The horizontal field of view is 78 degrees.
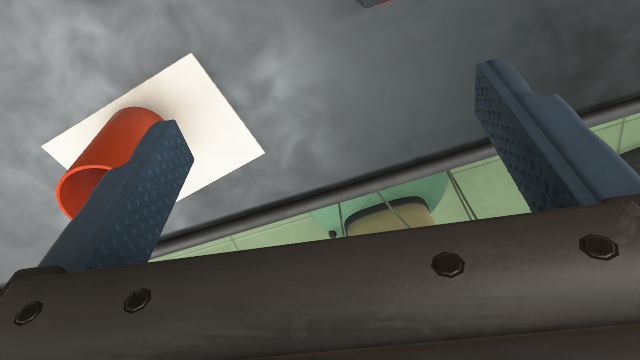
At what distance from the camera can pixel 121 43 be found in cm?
37.0

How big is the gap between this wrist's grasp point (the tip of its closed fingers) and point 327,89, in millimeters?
278

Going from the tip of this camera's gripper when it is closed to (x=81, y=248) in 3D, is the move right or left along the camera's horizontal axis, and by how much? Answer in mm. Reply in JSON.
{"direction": "left", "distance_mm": 61}

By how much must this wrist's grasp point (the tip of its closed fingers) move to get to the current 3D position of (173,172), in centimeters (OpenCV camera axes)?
(-5.4, 2.2, -0.5)

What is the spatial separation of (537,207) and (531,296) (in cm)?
5.7

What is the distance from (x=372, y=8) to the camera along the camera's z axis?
381mm

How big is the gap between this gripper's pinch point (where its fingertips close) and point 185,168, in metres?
0.057

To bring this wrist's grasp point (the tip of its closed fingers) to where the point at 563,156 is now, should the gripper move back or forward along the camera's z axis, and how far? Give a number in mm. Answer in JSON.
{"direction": "back", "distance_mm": 60}

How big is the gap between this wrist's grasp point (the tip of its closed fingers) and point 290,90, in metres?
0.275

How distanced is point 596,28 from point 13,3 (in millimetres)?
560

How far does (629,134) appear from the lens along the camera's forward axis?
1573mm

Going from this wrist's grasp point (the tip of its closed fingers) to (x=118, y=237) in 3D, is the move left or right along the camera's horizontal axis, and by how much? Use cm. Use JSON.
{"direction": "left", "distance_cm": 5.6}

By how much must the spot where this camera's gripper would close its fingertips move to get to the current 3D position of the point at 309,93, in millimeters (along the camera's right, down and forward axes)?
(-12, -67, 269)

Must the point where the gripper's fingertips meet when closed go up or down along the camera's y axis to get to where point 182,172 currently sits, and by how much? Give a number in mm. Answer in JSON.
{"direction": "down", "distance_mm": 22}

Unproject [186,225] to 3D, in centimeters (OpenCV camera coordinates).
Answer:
(-16.6, 5.6, 49.4)

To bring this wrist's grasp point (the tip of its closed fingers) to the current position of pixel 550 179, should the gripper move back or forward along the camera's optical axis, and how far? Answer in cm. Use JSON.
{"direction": "back", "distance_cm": 5.9}

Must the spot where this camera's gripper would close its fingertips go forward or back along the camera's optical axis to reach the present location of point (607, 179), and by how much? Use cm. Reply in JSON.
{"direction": "back", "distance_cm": 6.9}

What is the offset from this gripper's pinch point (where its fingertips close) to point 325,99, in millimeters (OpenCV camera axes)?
(5, -62, 275)

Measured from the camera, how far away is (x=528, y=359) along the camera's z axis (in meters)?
0.046

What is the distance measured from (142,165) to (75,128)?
0.339 m
